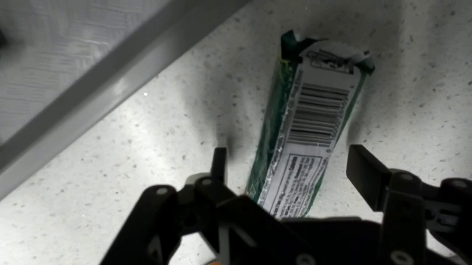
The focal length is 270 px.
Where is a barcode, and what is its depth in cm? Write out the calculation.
Pixel: (322, 99)
Edges: (311, 144), (326, 86)
Span in the image = sqrt((326 - 311)**2 + (144 - 86)**2) = 60 px
Actual span ~ 3.1 cm
Depth = focal length * actual span / span in the image = 270 * 3.1 / 60 = 13.9 cm
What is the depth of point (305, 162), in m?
0.14
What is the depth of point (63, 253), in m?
0.19
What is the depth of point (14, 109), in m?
0.14
